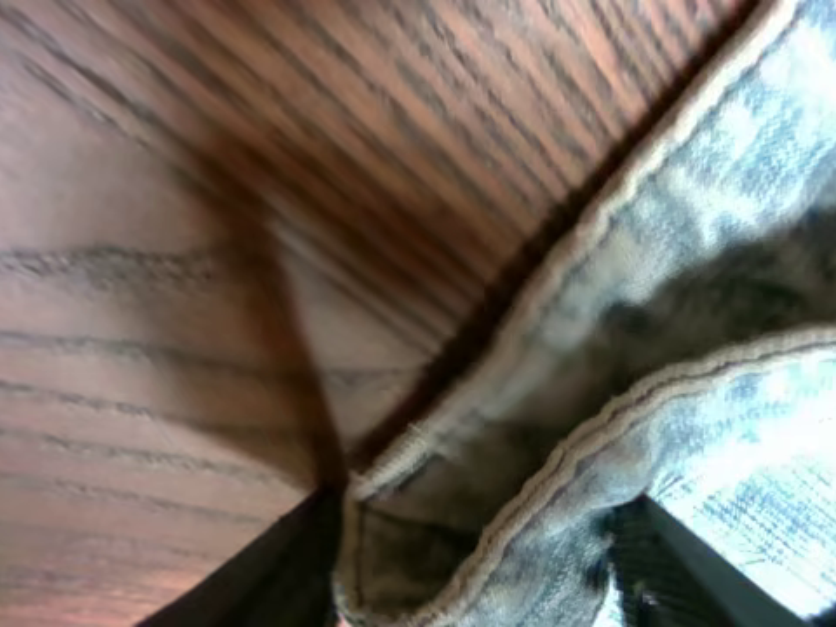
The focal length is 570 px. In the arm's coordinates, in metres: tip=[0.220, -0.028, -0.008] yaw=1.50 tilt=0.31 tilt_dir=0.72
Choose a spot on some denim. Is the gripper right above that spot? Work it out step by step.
Denim: pixel (760, 364)
Spot straight below the gripper: (481, 515)
Gap right in the picture ≈ 0.037 m
Gap up in the picture ≈ 0.034 m
Picture right, in the arm's axes = (cos(yaw), sin(yaw)) = (cos(1.50), sin(1.50)) = (0.071, 0.997)
Picture up, in the arm's axes = (-sin(yaw), cos(yaw)) = (-0.997, 0.071)
Move = gap right * picture right + gap up * picture up = 0.037 * (0.071, 0.997) + 0.034 * (-0.997, 0.071) = (-0.031, 0.039) m
Goal = tip + move = (0.220, -0.028) + (-0.031, 0.039) = (0.189, 0.011) m
Length of the move = sqrt((-0.031)^2 + 0.039^2) = 0.050 m
Lined up (within 0.02 m)? 0.050 >= 0.02, so no
